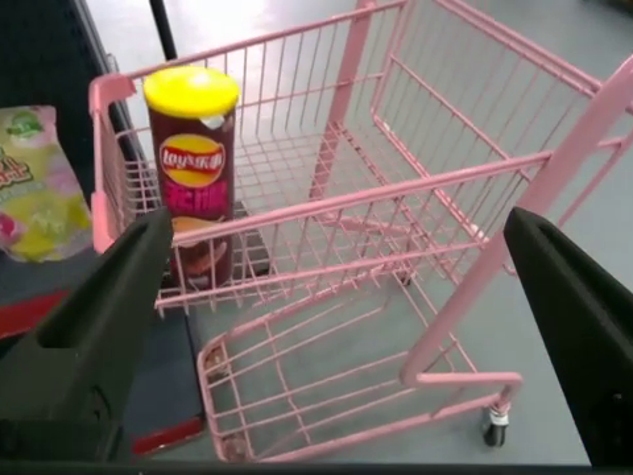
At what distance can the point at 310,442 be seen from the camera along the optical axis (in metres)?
0.886

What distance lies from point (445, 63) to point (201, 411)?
203.2 cm

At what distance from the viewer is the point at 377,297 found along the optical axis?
1115 millimetres

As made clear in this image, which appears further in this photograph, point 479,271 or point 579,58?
point 579,58

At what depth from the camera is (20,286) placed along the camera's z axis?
566 millimetres

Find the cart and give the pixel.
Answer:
(450,172)

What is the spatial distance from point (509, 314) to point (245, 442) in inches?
28.62

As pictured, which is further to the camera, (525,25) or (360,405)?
(525,25)

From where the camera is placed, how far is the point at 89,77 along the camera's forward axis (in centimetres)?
66.3

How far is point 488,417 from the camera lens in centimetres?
92.0

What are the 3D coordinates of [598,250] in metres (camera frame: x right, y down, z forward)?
(0.843, 0.038, 1.318)

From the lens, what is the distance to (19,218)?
548 mm

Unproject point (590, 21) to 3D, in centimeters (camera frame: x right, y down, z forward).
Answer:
(158.3, -125.0, 254.4)

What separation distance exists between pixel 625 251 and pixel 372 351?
883 millimetres

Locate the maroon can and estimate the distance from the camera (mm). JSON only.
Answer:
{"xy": [193, 157], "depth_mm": 322}

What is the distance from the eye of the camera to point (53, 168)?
0.522 meters

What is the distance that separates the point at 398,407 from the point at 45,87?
90.1 cm

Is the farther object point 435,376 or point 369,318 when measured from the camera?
point 369,318

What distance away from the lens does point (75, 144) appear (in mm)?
727
